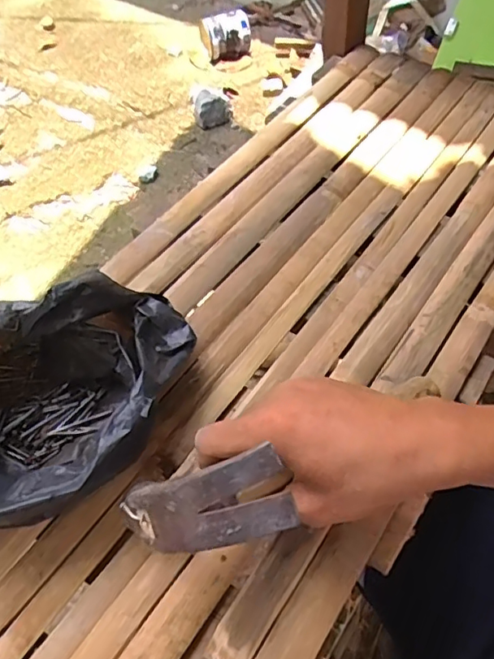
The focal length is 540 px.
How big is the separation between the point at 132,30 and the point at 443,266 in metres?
1.62

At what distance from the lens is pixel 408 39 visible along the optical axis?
4.685 ft

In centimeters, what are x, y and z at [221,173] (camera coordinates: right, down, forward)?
(-2.6, -15.8, 54.5)

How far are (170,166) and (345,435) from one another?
1156 mm

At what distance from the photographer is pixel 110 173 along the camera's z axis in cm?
132.0

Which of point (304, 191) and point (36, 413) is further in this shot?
point (304, 191)

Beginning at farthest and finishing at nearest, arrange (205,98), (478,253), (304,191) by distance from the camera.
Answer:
(205,98)
(304,191)
(478,253)

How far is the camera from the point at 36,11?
1794mm

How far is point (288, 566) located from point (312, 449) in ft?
0.33

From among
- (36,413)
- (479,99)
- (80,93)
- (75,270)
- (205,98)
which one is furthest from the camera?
(80,93)

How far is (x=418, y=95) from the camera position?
2.008 feet

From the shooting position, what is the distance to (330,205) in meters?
0.53

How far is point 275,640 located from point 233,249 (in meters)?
0.32

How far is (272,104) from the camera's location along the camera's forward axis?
4.687ft

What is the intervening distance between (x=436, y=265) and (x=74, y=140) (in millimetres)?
1185

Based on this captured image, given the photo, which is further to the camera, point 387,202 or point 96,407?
point 387,202

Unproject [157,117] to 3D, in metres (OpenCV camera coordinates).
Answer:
(-0.237, -0.560, 1.424)

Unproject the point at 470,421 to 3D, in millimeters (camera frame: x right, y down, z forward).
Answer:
(119, 49, 286)

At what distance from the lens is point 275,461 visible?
241mm

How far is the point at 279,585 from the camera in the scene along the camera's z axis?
0.33 m

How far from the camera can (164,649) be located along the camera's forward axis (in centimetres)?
31.1

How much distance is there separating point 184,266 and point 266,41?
1349mm

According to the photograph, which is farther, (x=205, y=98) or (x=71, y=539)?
(x=205, y=98)
